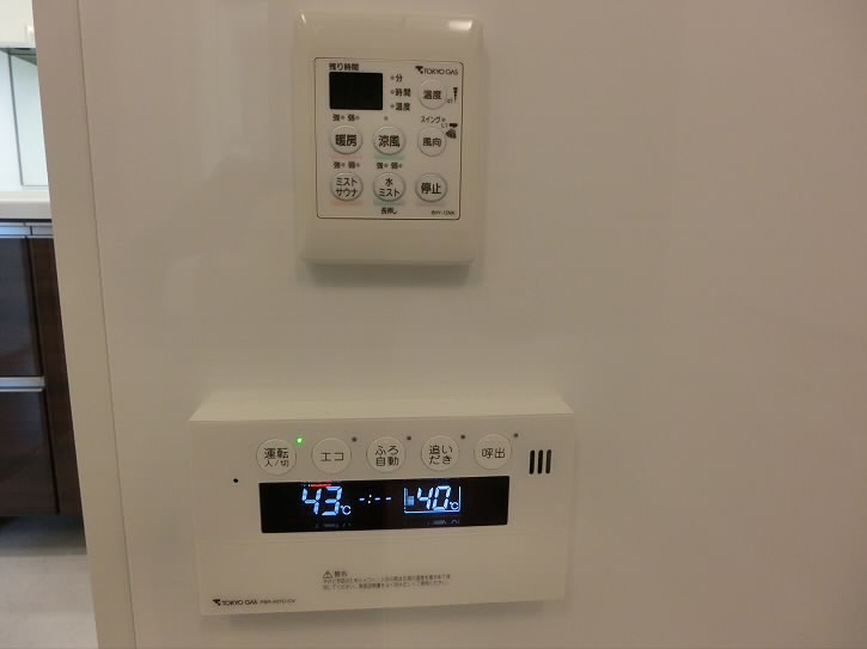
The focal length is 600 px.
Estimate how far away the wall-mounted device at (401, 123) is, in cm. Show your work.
Edge pixels: (389, 15), (389, 265)
Actual size ≈ 12.8 cm
Size in pixels = 265 - 15 = 250 px
Depth = focal length × actual size / size in pixels = 600 × 12.8 / 250 = 30.7 cm
